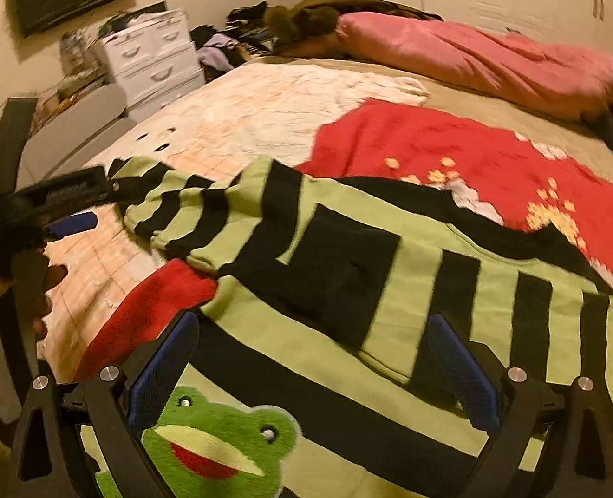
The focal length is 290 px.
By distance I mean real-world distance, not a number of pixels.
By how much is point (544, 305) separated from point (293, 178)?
0.30 meters

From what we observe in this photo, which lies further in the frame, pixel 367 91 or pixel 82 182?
pixel 367 91

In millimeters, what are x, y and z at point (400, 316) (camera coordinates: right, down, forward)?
(76, 55, 219)

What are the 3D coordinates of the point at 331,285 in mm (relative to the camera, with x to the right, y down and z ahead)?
(21, 31, 238)

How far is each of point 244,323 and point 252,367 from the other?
0.04 m

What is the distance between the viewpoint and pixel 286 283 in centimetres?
24.6

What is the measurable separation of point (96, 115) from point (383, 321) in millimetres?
1443

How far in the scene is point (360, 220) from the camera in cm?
29.0

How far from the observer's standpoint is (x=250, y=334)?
22.1 cm

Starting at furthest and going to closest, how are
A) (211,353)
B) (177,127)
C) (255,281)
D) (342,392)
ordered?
(177,127) > (255,281) > (211,353) > (342,392)

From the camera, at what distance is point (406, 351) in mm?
198

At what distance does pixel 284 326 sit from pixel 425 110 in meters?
0.44

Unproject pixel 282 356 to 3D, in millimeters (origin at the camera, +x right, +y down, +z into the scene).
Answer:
(-19, 82, 207)

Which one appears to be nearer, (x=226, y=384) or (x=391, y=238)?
(x=226, y=384)

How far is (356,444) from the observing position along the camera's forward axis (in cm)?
15.9

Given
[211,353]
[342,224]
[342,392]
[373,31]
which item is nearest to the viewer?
[342,392]

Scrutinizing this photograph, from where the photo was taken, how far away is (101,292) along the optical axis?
0.27 m

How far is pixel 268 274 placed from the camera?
0.829 feet

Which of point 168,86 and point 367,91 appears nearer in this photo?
point 367,91

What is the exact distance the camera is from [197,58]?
131.0cm

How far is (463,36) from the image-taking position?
0.54 meters

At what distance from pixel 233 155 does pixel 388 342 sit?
369 mm

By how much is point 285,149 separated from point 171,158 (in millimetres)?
220
